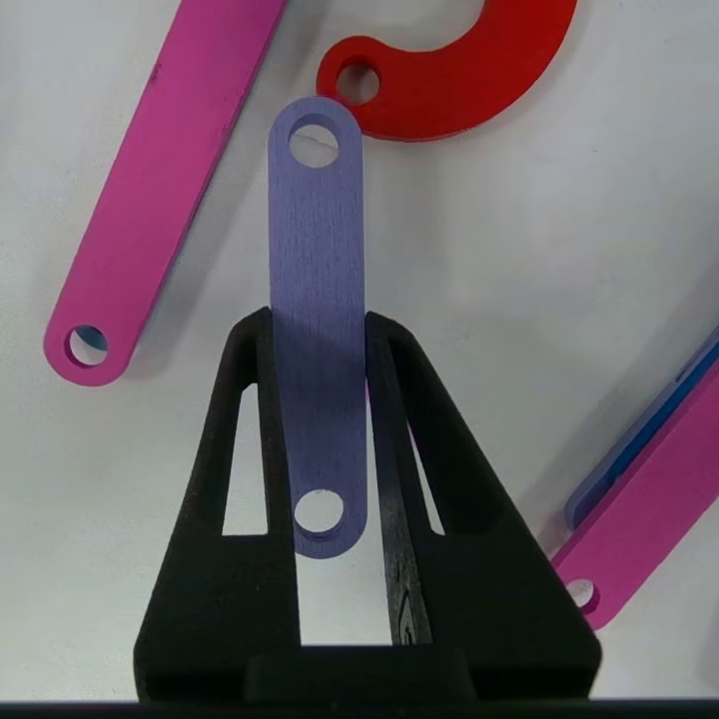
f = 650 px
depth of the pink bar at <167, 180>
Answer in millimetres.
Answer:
Around 137 mm.
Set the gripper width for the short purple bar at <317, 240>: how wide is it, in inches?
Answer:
Around 0.7 in.
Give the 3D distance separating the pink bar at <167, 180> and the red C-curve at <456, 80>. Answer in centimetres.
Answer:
Around 6.6 cm.
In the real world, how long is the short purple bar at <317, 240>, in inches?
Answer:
Around 3.6 in.
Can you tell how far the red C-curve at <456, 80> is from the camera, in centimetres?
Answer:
Around 13.8 cm.
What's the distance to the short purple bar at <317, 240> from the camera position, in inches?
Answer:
Around 4.8 in.
